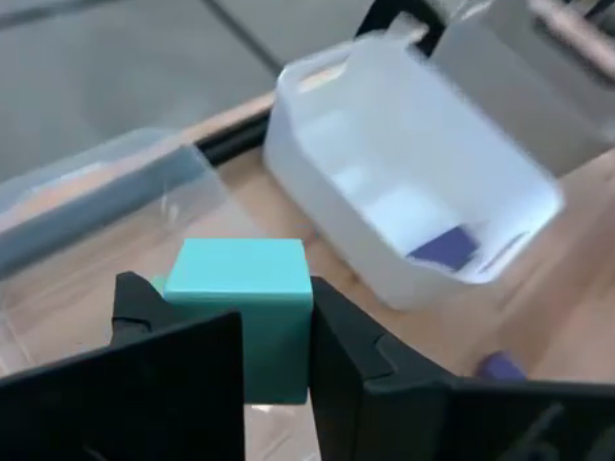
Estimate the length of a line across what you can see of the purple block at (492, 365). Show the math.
True span: about 2.7 cm
Opposite edges: (479, 365), (517, 365)
Apparent span = 517 - 479 = 38 px
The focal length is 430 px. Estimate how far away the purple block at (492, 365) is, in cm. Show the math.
Depth = focal length * true span / apparent span = 430 * 2.7 / 38 = 30.6 cm
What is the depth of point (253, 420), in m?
0.261
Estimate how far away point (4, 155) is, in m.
1.230
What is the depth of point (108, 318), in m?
0.269
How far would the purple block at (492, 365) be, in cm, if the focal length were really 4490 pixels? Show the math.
Depth = focal length * true span / apparent span = 4490 * 2.7 / 38 = 319.0 cm
